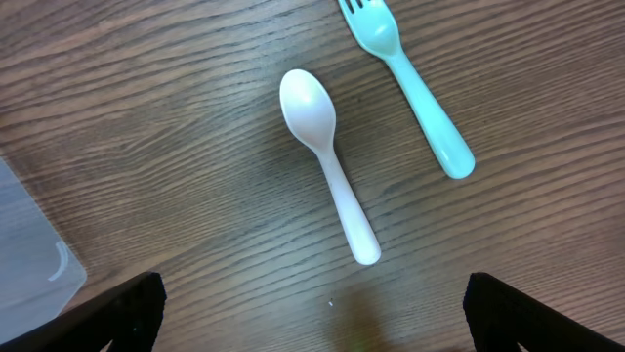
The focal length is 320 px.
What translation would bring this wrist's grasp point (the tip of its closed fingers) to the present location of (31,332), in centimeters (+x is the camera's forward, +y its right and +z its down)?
(-3.4, -5.3, -0.5)

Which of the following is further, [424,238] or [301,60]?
[424,238]

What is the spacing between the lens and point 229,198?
23.8 centimetres

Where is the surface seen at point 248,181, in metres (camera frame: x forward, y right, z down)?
(0.234, -0.045, 0.005)

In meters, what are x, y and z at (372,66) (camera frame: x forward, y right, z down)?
(0.207, 0.041, -0.071)

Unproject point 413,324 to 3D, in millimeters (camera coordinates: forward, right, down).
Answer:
(286, 94, 136)

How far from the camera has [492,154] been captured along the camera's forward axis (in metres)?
0.231

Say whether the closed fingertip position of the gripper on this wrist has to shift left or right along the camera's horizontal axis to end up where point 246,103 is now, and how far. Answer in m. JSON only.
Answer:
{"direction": "left", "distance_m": 0.042}

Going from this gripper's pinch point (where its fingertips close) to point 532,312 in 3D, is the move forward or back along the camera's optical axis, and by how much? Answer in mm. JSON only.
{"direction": "back", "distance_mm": 27}

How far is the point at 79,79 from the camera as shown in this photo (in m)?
0.206

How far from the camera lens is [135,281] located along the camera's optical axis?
84 millimetres

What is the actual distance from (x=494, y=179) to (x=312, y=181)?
0.137 metres

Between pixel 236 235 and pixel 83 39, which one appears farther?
pixel 236 235

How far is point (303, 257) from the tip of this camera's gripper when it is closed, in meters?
0.167

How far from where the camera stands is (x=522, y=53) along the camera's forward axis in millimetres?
207

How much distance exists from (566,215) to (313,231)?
202mm

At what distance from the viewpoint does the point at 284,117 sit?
218mm

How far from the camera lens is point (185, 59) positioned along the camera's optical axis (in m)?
0.203

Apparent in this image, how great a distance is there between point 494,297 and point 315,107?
0.489 feet

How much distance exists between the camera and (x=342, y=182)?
229 mm

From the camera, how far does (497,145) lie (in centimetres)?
22.9

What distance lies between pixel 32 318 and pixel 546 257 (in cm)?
44.2

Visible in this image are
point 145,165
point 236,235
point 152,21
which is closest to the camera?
point 152,21

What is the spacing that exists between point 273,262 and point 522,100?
0.220m

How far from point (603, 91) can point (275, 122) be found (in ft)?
0.745

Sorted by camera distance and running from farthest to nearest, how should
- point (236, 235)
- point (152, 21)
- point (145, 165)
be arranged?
point (236, 235)
point (145, 165)
point (152, 21)

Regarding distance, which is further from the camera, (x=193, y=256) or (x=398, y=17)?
(x=193, y=256)
